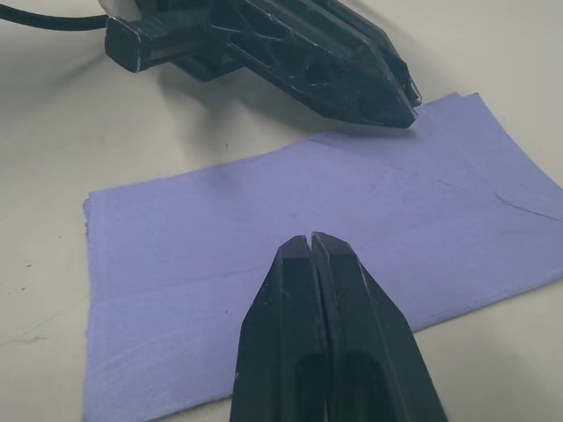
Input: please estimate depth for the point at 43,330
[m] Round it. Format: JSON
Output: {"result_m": 0.10}
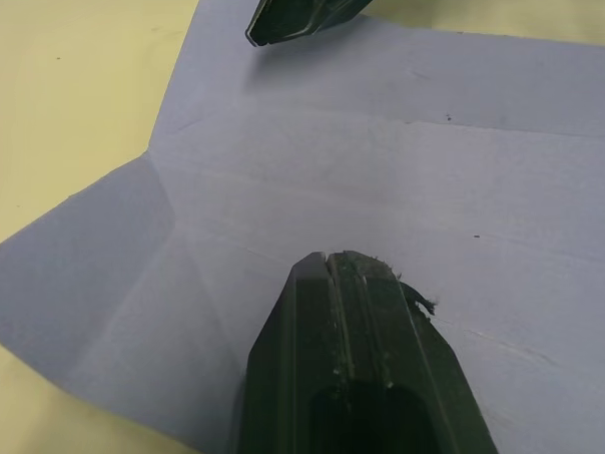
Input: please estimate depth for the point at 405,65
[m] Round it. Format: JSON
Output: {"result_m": 0.12}
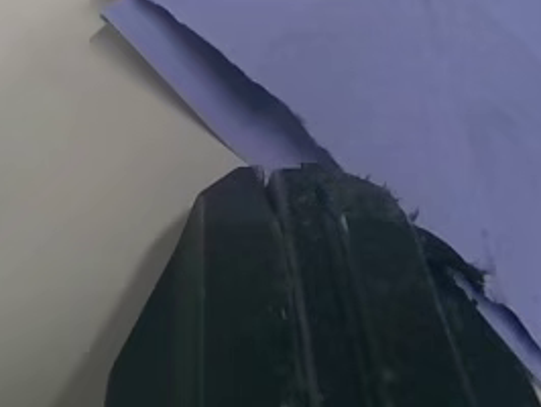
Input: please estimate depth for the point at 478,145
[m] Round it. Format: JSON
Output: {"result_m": 0.11}
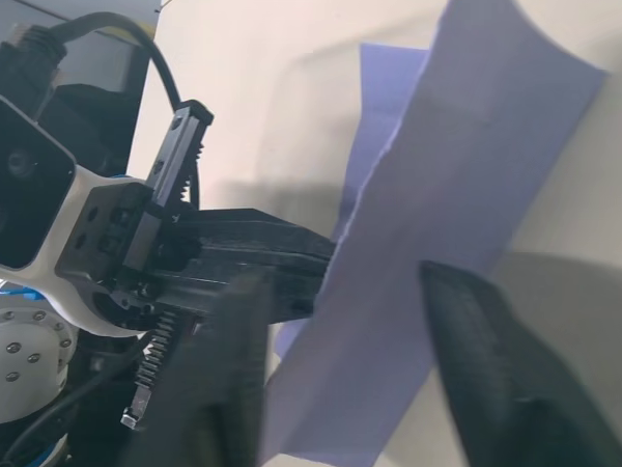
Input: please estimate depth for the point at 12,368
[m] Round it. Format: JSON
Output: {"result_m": 0.22}
